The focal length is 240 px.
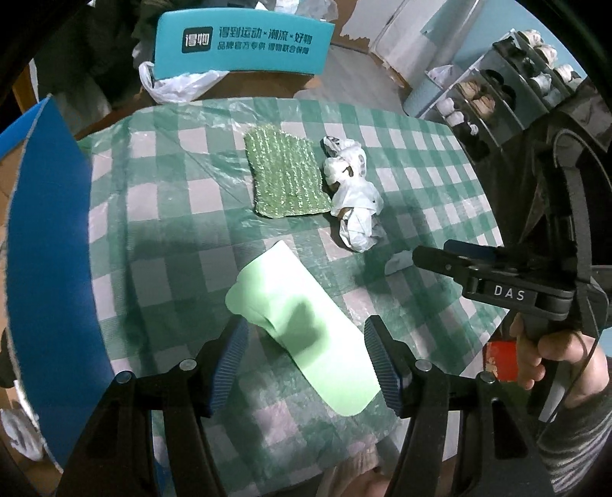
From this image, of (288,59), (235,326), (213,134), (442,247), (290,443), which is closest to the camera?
(235,326)

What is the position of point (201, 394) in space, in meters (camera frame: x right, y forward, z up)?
(-0.034, 0.063, -0.045)

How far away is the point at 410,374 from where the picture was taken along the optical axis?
70 millimetres

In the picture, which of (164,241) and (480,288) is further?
(164,241)

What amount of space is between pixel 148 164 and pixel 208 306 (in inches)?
5.72

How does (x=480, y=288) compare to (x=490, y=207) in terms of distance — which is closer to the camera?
(x=480, y=288)

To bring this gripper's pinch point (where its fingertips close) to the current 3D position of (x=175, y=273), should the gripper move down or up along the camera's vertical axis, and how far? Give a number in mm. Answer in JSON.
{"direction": "up", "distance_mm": 22}

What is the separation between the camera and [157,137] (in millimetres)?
180

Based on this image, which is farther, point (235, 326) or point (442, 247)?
point (442, 247)

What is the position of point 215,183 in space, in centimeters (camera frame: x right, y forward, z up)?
(-8.4, 20.3, 7.0)

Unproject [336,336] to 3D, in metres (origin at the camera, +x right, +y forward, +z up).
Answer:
(0.029, 0.204, -0.072)

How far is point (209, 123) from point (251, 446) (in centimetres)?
31.2

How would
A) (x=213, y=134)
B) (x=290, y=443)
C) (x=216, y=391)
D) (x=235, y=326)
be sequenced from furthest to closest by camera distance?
(x=213, y=134) → (x=290, y=443) → (x=235, y=326) → (x=216, y=391)

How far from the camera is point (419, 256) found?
17.6 cm

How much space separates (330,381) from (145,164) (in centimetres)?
26.3

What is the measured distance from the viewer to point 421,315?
0.248 metres

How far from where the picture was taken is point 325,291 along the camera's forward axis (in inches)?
8.73

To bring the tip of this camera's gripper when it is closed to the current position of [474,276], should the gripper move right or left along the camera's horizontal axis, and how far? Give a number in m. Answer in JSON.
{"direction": "right", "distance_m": 0.102}

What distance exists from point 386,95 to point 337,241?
133.2cm

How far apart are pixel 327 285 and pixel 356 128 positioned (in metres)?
0.224

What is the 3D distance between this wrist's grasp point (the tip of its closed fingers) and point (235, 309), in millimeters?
75

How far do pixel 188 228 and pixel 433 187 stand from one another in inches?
13.91

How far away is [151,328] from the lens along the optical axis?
0.467ft

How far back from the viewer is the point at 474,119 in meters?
0.728

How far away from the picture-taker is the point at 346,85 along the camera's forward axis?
3.165ft

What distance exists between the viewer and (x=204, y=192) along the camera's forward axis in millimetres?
196

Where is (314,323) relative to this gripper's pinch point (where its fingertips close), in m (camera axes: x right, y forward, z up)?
(0.009, 0.072, -0.023)
